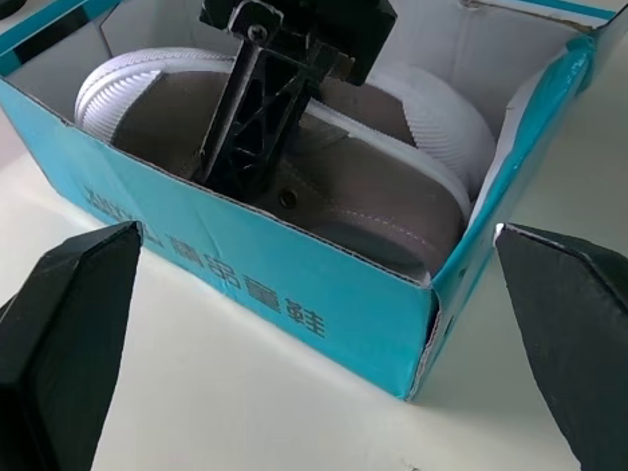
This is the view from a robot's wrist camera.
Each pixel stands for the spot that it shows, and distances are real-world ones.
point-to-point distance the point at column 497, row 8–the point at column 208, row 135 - 130 millimeters
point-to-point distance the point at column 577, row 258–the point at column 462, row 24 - 176 millimeters
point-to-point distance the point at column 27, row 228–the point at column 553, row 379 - 268 millimeters
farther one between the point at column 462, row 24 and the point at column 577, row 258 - the point at column 462, row 24
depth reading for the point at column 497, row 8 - 217 millimeters
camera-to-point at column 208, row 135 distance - 191 millimeters
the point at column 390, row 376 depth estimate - 198 millimeters
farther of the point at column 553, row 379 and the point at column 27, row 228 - the point at column 27, row 228
